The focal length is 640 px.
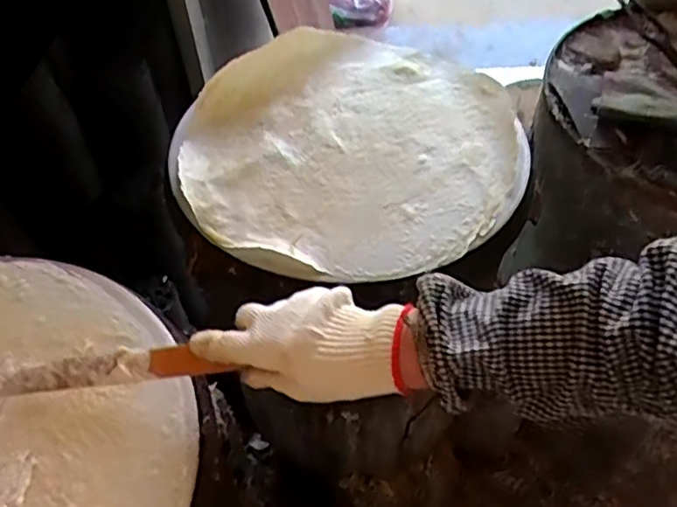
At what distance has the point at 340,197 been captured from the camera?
656 millimetres

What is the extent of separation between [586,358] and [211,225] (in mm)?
390

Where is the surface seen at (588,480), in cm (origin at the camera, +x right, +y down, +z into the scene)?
(52.9, 48.1, 134.8)

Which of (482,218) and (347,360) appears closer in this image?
(347,360)

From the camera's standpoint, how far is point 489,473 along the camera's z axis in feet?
4.572

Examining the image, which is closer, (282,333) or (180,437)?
(282,333)

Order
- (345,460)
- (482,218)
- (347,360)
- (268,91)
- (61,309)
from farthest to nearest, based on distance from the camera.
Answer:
(345,460)
(268,91)
(482,218)
(61,309)
(347,360)

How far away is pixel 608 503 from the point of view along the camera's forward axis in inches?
53.84

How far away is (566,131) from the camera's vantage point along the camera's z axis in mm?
776

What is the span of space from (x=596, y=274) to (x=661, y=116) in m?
0.442

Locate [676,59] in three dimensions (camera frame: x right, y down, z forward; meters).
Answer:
(0.476, -0.274, 0.895)

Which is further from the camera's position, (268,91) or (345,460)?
(345,460)

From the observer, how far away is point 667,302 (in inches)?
13.87

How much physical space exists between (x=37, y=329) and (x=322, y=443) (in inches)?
20.34

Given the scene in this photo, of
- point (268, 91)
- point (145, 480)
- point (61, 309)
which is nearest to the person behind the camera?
point (145, 480)

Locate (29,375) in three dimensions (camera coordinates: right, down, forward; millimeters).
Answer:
(-254, 100, 523)

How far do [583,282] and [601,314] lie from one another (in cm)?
2.5

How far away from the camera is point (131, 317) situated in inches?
22.60

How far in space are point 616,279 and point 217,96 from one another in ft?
1.703

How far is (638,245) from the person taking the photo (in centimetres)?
75.3

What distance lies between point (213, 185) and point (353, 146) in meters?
0.163

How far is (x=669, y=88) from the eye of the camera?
2.690ft

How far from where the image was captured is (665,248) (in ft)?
1.225
